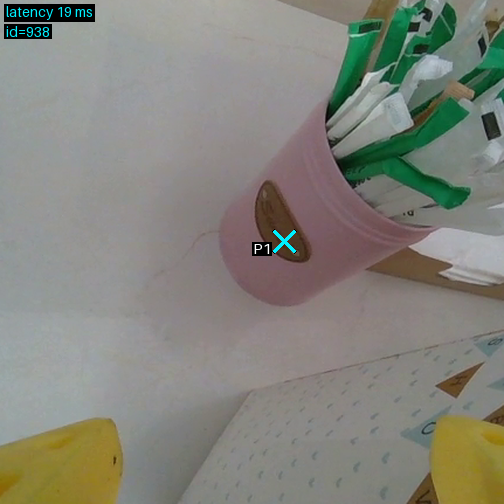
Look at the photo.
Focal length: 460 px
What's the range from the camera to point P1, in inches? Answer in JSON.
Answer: {"estimate_in": 12}
